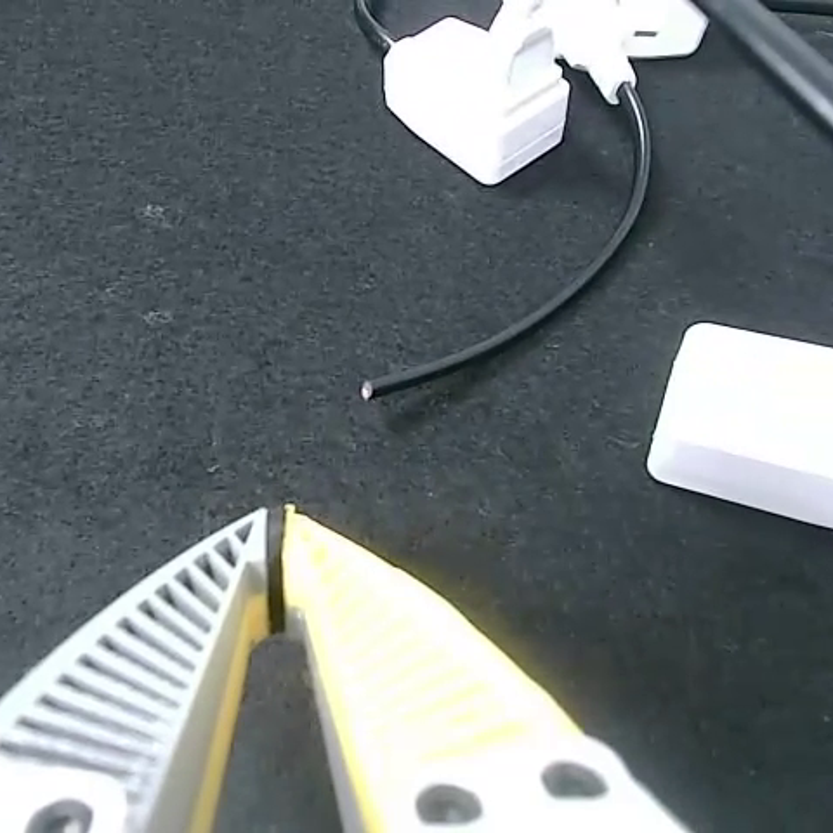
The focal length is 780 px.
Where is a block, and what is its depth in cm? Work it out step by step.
Location: (778, 426)
Edges: (765, 511), (801, 343)
Size in pixels = √((801 - 765)² + (511 - 343)²) = 172 px
Physical size ≈ 3.2 cm
Depth = focal length × physical size / size in pixels = 780 × 3.2 / 172 = 14.5 cm
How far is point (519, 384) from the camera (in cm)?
17.6
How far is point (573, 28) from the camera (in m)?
0.221
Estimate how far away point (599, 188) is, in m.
0.210
